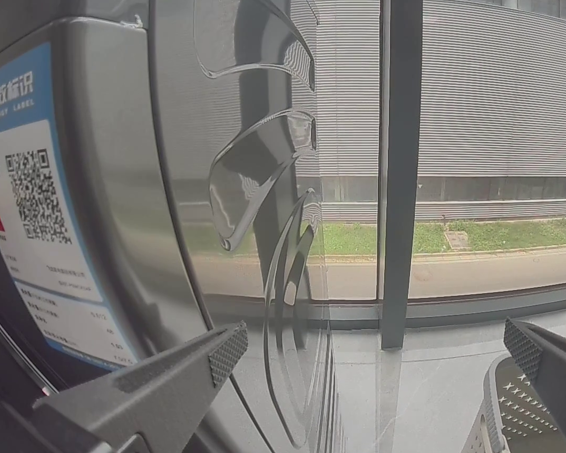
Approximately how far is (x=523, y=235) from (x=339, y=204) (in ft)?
2.06

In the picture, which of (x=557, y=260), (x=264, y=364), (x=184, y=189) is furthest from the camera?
(x=557, y=260)

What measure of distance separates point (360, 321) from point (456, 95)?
0.72 meters

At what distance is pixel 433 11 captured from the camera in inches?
18.31

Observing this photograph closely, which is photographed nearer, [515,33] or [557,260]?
[515,33]

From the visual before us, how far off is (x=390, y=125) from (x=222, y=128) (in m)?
0.45

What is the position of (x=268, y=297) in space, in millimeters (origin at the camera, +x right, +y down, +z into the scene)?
(-12, 52, 204)

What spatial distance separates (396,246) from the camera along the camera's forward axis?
0.61 meters

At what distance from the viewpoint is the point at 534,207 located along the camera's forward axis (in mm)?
610

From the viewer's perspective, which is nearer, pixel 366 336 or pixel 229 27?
pixel 229 27

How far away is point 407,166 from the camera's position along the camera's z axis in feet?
1.70

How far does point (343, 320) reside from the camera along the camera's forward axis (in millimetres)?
846

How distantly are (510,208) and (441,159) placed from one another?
29.2cm

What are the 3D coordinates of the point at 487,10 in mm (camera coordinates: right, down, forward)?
(471, -539, 415)

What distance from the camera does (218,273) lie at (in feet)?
0.45

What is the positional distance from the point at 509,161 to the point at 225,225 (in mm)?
799

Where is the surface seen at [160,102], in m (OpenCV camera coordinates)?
(-0.044, -0.041, 0.090)

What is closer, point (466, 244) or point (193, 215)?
point (193, 215)

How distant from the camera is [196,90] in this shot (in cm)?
10.9

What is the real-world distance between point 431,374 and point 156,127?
79.3 centimetres

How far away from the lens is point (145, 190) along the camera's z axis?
89 mm

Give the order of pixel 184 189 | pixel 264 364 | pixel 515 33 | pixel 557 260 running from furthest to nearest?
pixel 557 260, pixel 515 33, pixel 264 364, pixel 184 189

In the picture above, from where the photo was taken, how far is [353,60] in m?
0.56
